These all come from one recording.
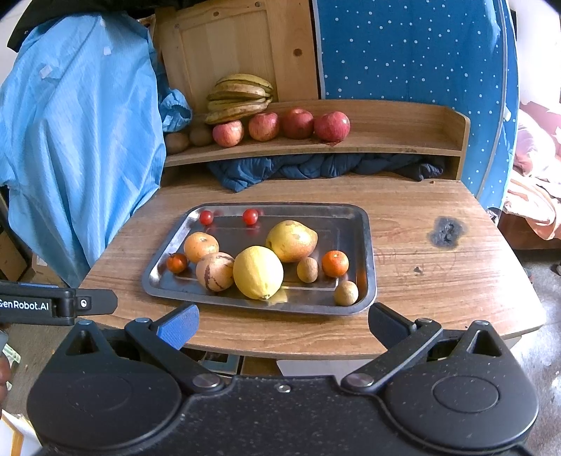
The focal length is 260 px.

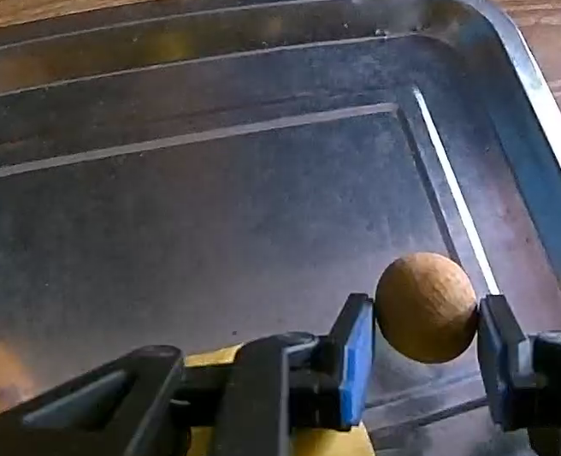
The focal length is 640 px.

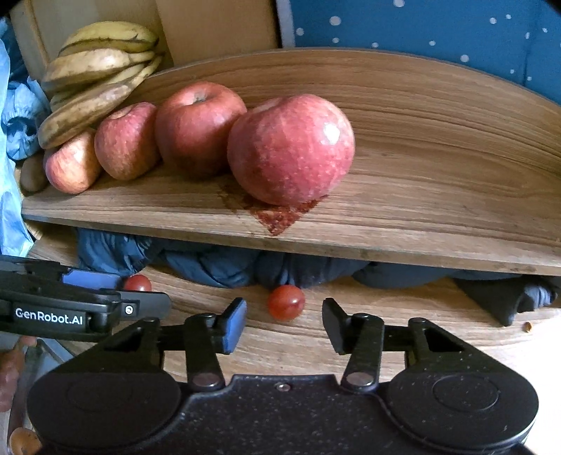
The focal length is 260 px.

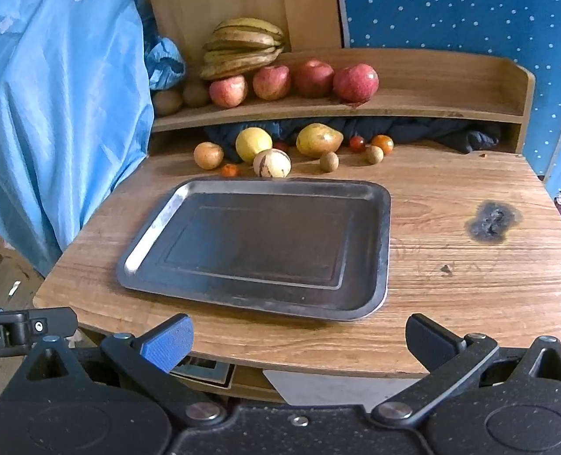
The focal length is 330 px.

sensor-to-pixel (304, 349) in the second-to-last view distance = 16 cm
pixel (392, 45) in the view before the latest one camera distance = 13 cm
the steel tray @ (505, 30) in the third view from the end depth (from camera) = 23 cm
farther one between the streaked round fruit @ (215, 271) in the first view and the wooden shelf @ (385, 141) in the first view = the wooden shelf
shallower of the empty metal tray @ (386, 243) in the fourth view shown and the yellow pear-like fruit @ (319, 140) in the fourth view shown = the empty metal tray
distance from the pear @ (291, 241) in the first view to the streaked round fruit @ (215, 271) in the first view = 10 cm
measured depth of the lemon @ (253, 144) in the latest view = 47 cm
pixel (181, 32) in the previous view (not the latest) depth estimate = 15 cm
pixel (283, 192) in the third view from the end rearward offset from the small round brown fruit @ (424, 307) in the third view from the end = 7 cm
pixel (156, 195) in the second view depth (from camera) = 21 cm
